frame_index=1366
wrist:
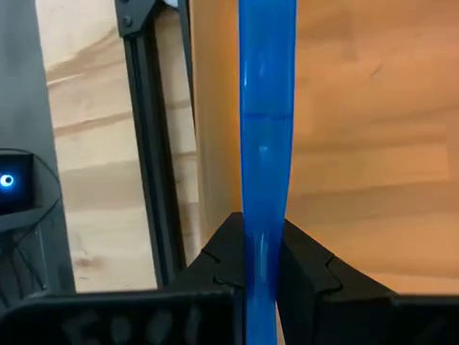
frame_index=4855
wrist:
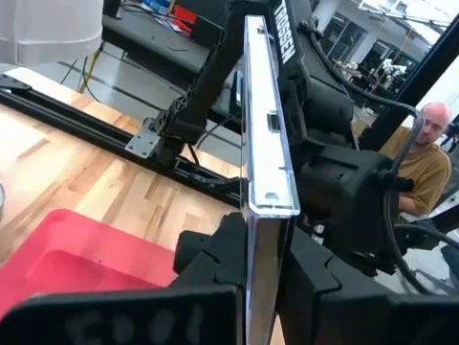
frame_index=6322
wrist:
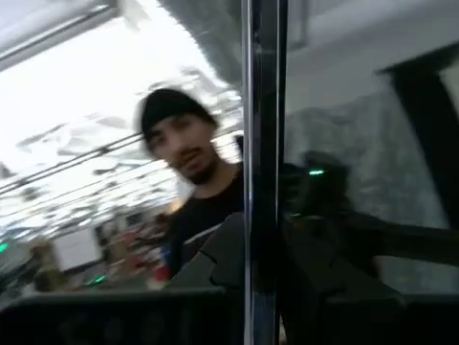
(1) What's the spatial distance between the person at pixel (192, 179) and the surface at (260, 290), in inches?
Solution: about 29.4 inches
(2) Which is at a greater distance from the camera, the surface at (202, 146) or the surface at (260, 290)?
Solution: the surface at (202, 146)
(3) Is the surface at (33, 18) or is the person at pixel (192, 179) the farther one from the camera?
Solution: the surface at (33, 18)
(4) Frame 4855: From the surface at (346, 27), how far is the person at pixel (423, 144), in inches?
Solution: about 133.7 inches
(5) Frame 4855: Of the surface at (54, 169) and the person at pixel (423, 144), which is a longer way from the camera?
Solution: the person at pixel (423, 144)
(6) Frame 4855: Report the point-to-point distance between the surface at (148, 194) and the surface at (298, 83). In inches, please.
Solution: about 16.1 inches
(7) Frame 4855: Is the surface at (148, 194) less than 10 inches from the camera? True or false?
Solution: false
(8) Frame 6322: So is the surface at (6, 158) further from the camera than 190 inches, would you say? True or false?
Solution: false
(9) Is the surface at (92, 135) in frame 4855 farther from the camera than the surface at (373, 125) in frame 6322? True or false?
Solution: false
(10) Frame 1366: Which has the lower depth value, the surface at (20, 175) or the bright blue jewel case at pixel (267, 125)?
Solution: the bright blue jewel case at pixel (267, 125)
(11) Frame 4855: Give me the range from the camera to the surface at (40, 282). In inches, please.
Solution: about 15.1 inches
